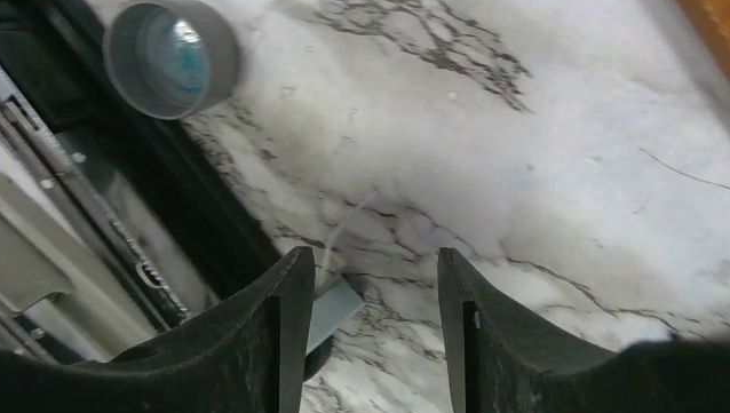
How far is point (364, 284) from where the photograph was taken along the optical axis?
0.17 metres

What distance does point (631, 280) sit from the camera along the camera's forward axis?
0.468 ft

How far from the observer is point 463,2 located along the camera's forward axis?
0.13 meters

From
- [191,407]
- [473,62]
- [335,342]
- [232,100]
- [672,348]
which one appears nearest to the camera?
[672,348]

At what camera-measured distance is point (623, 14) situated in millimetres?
117

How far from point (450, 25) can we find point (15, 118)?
12.2 cm

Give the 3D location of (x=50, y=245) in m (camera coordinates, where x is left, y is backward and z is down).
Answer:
(0.113, -0.185, 0.014)

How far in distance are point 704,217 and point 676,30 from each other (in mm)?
52

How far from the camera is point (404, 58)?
135 millimetres

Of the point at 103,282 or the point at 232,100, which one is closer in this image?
the point at 232,100

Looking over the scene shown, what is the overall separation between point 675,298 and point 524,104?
0.242 feet

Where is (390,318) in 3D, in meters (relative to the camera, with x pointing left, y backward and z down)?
(-0.009, -0.169, 0.038)

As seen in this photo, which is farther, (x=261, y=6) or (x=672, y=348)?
(x=261, y=6)

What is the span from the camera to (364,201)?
15.5 centimetres

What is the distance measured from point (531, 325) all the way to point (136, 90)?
0.409ft

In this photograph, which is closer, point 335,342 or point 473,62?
point 473,62

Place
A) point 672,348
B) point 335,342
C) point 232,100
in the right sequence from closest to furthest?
point 672,348 < point 232,100 < point 335,342

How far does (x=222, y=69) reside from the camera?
0.458ft

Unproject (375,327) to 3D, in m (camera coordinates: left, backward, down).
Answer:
(-0.004, -0.172, 0.042)

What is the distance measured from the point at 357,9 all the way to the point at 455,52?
2.9 centimetres

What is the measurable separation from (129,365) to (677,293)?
143mm

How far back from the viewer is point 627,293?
14.4cm

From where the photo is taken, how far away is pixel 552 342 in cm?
7.5
